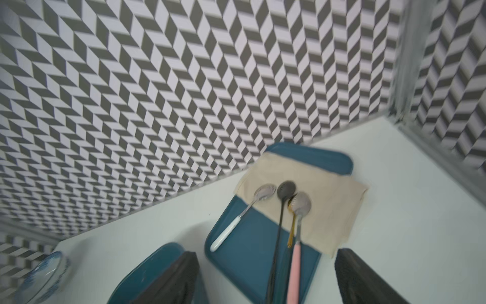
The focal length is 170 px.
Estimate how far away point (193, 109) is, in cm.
39.3
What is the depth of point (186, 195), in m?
0.515
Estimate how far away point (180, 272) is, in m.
0.077
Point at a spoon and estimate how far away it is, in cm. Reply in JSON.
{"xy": [265, 191], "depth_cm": 38.4}
